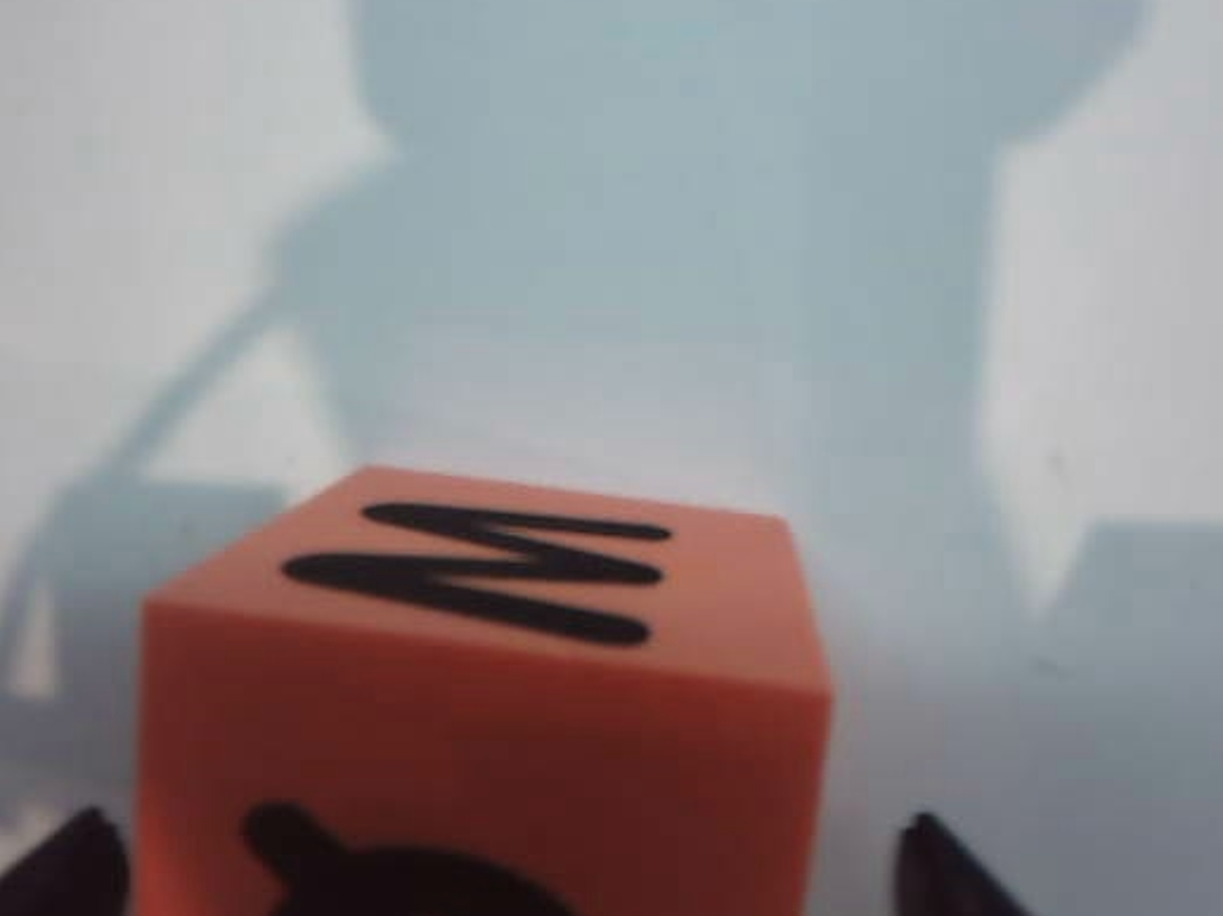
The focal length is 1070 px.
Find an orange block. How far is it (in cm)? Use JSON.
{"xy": [486, 734], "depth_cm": 8.2}
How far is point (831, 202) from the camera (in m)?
0.12
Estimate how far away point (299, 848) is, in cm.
8.5
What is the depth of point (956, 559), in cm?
13.1
